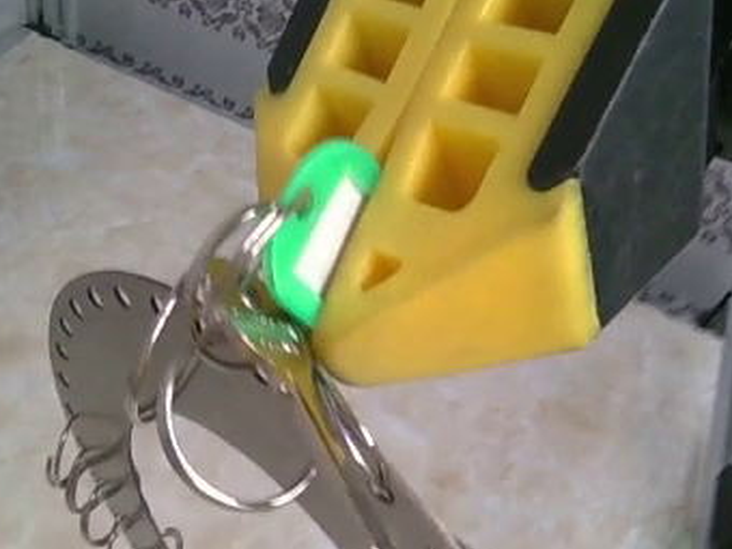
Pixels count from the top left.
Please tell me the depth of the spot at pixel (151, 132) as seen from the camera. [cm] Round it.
I'd say 77 cm.
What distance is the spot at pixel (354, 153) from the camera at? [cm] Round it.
Close to 11 cm.
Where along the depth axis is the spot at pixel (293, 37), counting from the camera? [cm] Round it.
The camera is 13 cm from the spot at pixel (293, 37).
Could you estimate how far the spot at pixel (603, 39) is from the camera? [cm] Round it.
Estimated at 10 cm.
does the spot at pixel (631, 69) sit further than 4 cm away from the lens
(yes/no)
Yes
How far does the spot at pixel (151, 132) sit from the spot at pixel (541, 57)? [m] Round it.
Estimated: 0.71 m.
